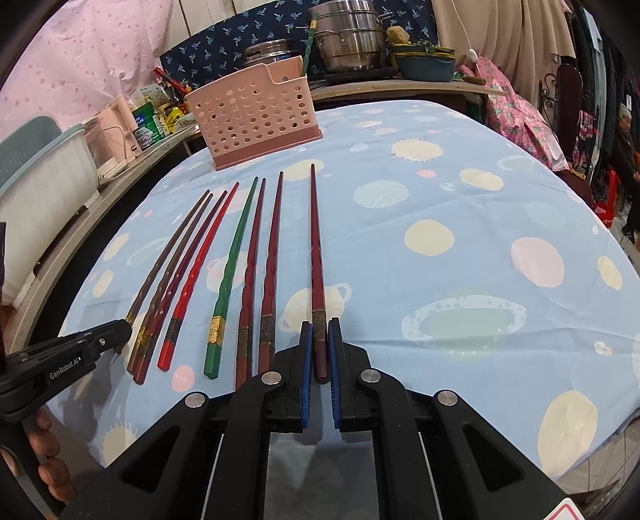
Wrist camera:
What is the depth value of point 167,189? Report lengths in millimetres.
About 388 millimetres
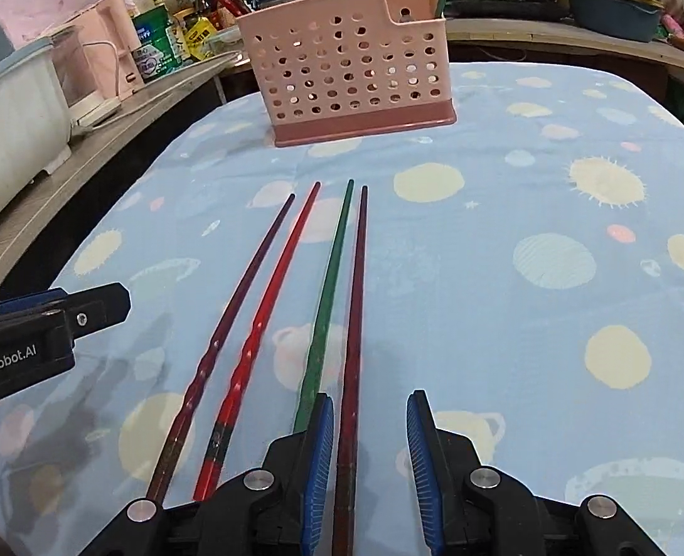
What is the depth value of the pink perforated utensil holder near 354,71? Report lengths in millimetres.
About 318 millimetres
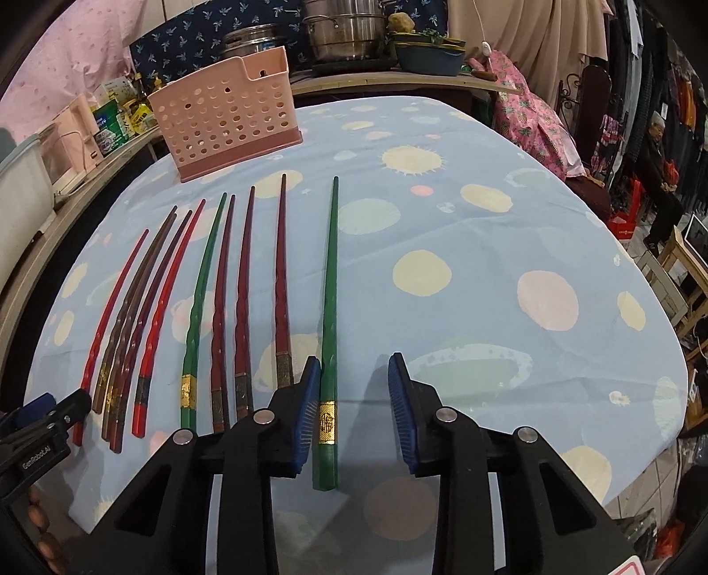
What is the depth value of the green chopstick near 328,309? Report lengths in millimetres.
About 152 millimetres
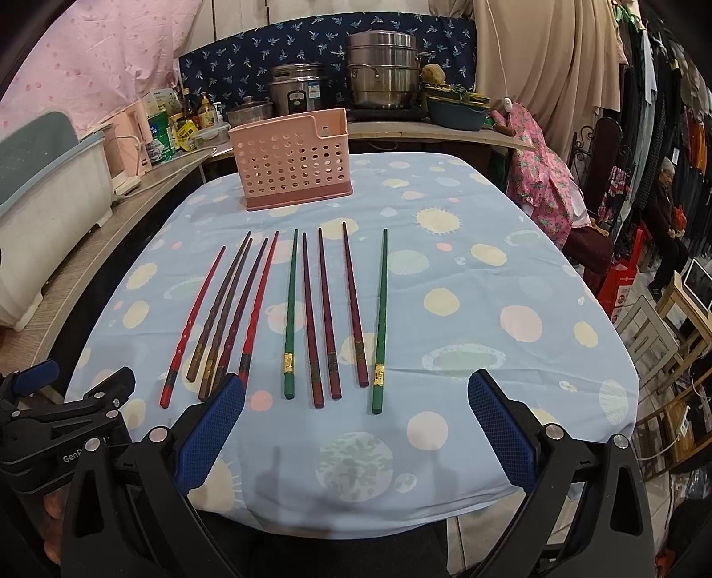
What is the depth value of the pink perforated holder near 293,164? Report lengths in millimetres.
About 387 millimetres
